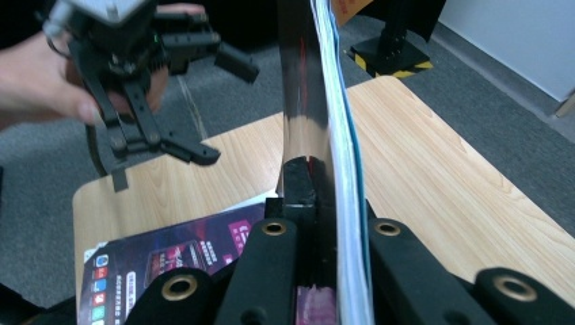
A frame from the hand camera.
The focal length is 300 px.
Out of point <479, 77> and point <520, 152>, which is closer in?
Point <520, 152>.
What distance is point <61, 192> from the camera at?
1.18 m.
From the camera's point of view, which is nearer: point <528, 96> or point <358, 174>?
Point <358, 174>.
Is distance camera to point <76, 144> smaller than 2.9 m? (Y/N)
Y.
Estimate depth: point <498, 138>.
1.22 m.
